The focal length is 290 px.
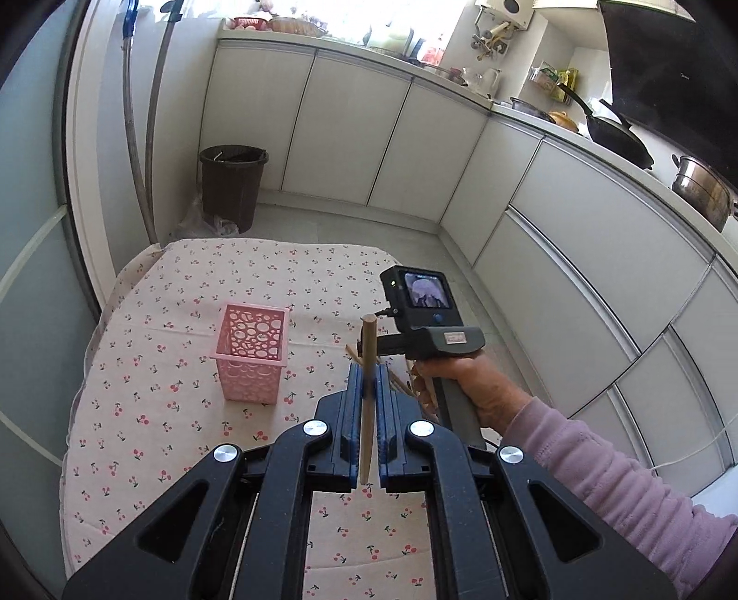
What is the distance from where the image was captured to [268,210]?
1187mm

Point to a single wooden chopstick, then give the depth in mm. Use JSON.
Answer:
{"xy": [368, 352], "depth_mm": 128}

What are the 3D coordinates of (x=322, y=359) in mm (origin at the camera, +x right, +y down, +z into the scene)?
(-68, 85, 405)

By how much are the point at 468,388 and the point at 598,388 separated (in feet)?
2.146

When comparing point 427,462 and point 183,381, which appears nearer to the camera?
point 427,462

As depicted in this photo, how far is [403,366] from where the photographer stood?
0.440 metres

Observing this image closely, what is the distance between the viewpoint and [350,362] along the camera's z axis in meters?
0.418

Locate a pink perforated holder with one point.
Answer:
(251, 352)

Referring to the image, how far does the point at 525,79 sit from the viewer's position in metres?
1.081

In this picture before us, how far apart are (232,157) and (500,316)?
1.223m

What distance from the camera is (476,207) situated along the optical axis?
1.166 meters

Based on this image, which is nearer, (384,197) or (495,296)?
(495,296)

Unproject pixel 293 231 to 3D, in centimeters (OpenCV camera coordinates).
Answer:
(-30.9, -28.3, 113.1)

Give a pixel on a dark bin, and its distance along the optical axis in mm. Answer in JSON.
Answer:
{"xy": [233, 184], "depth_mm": 841}

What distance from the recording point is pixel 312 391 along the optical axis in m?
0.362

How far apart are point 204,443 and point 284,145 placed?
112.6cm

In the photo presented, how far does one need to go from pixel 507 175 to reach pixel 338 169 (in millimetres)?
711

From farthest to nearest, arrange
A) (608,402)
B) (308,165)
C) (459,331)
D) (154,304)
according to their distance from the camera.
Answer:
1. (308,165)
2. (608,402)
3. (154,304)
4. (459,331)

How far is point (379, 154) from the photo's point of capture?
3.733 ft

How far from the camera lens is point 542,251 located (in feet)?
2.684
